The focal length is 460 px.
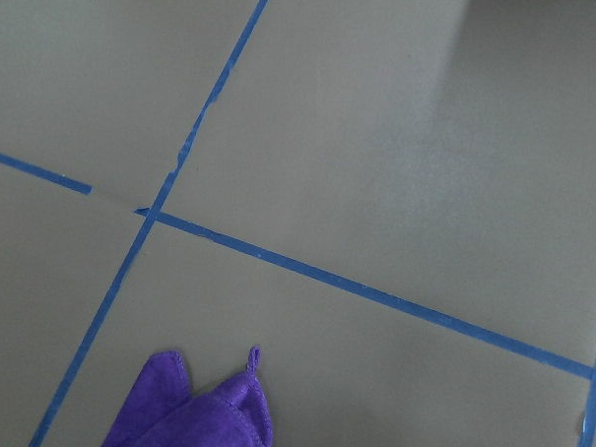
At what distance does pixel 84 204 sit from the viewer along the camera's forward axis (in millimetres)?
445

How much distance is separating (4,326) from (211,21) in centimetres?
37.1

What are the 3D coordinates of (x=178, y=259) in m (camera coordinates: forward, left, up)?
(0.418, 0.109, -0.033)

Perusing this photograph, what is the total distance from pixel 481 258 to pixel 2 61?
0.550 meters

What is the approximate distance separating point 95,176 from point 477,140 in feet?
1.218

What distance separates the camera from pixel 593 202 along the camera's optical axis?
0.395 meters

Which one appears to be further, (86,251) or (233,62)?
(233,62)

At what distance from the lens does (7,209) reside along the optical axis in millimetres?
452

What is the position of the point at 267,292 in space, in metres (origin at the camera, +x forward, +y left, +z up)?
(0.400, 0.027, -0.061)

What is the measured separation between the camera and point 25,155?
1.543 feet

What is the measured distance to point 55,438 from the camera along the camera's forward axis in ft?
1.245

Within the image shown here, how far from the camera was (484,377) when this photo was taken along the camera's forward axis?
361 millimetres

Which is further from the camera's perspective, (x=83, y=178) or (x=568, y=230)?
(x=83, y=178)

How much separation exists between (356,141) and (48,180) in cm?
31.0

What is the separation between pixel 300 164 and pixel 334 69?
0.363 feet

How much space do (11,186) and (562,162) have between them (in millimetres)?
530

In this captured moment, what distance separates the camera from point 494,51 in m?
0.452

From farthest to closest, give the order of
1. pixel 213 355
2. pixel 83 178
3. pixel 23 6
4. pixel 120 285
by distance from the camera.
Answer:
pixel 23 6 → pixel 83 178 → pixel 120 285 → pixel 213 355

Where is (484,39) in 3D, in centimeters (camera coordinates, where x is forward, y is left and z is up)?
(45.7, -18.7, 18.4)

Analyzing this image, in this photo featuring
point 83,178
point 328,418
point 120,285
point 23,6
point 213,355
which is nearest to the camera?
point 328,418

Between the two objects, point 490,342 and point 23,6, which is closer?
point 490,342

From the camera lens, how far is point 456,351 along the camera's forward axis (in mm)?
369

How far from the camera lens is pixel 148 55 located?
1.621ft
